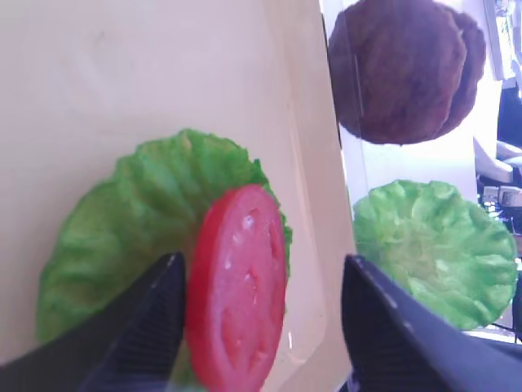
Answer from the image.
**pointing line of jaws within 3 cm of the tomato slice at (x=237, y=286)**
yep

